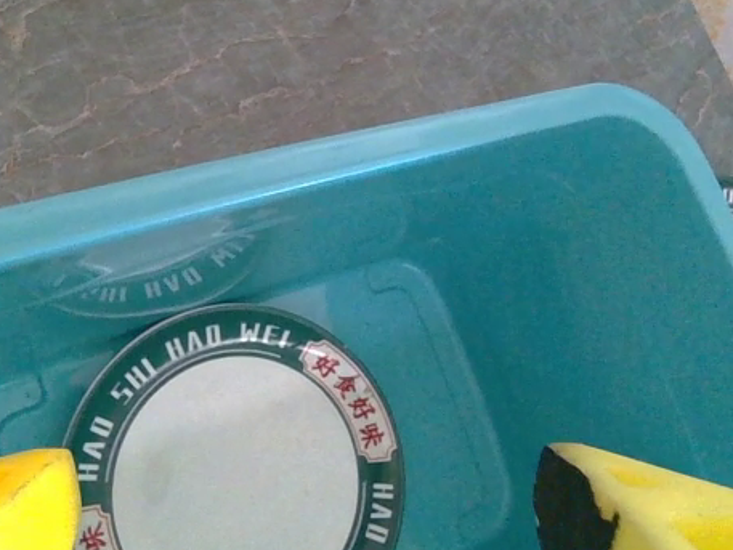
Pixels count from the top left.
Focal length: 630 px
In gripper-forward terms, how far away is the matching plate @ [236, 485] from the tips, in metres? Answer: Roughly 0.168 m ahead of the tips.
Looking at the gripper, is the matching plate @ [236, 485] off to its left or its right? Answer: I'm going with left.
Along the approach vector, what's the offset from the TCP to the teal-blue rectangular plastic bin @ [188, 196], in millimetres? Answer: 97 mm from the fingertips.
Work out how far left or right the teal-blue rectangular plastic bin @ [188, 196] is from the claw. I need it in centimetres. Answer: It's 3.2 cm to the left.
